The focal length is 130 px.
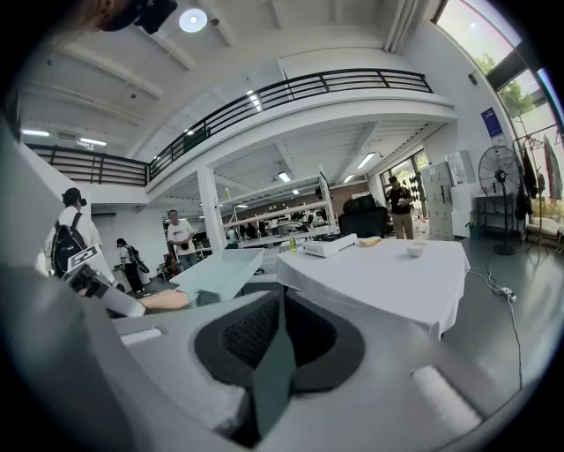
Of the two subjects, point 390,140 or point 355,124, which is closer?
point 355,124

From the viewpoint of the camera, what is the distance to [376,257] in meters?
0.58

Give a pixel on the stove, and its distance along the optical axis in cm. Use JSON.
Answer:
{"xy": [330, 246], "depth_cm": 80.1}

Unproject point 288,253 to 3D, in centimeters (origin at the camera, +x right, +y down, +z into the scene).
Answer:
(6.1, 23.8, 112.6)

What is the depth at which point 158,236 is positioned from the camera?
3.93m

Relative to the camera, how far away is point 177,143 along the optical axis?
2.61 metres

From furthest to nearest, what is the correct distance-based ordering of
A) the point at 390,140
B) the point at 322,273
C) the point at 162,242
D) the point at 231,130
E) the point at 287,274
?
the point at 162,242 → the point at 390,140 → the point at 231,130 → the point at 287,274 → the point at 322,273

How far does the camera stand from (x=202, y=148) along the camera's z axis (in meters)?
2.08

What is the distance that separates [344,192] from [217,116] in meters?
5.09

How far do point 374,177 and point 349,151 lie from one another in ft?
7.72

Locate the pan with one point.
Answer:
(225,269)

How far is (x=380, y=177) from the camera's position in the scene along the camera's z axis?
4.73 meters

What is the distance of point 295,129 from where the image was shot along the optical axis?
5.926 feet

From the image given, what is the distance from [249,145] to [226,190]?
0.90m

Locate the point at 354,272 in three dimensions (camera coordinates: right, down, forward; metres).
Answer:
(0.310, 0.196, 0.506)

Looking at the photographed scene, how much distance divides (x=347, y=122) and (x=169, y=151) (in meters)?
4.22

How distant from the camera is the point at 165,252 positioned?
4100 millimetres

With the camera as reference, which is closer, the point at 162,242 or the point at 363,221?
the point at 363,221

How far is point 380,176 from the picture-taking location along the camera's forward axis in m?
4.72
